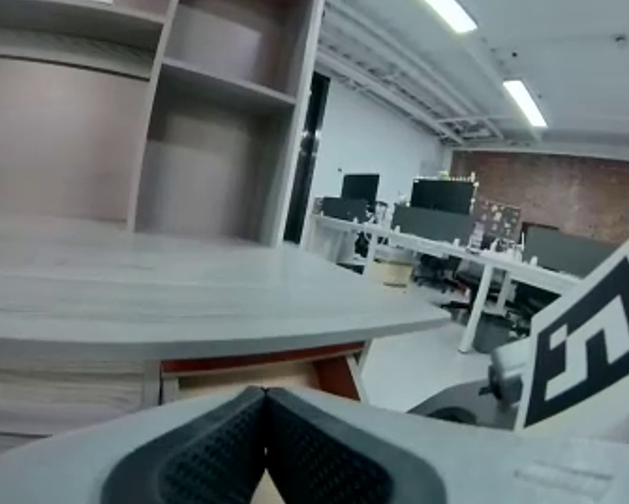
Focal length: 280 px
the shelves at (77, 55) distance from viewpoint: 13 inches
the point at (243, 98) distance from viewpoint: 19 inches
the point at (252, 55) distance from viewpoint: 21 inches
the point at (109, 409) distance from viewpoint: 6 inches
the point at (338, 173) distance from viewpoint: 159 inches
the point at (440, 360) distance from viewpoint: 77 inches
